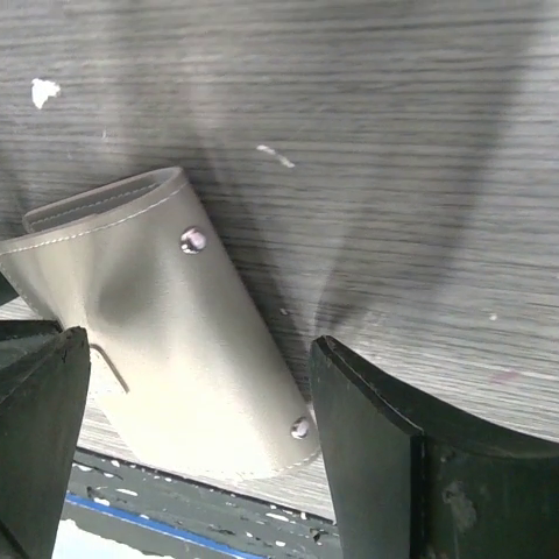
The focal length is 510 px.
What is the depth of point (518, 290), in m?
0.123
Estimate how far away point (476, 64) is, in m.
0.096
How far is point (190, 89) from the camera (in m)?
0.120
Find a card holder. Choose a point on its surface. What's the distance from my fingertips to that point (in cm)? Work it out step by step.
Where the fingertips would meet: pixel (198, 338), depth ≈ 14.9 cm
Card holder: pixel (118, 267), depth ≈ 13.5 cm
Ahead = object depth - fingertip depth = 13.5 - 14.9 = -1.4 cm
Right of the fingertips ≈ -2.1 cm
Down from the fingertips ≈ -2.1 cm
Distance = √(ahead² + right² + down²) = √((-1.4)² + (-2.1)² + (-2.1)²) = 3.3 cm
